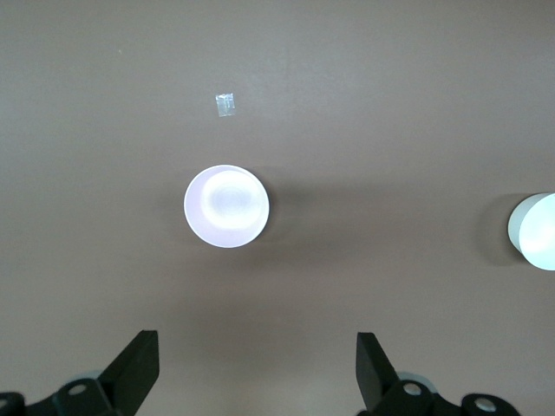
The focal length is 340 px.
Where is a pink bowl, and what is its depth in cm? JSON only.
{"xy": [226, 207], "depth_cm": 51.0}
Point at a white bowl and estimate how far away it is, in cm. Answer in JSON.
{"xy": [535, 230], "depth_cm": 50.8}
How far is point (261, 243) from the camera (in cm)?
52.9
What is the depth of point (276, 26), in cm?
44.9
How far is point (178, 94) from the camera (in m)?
0.473
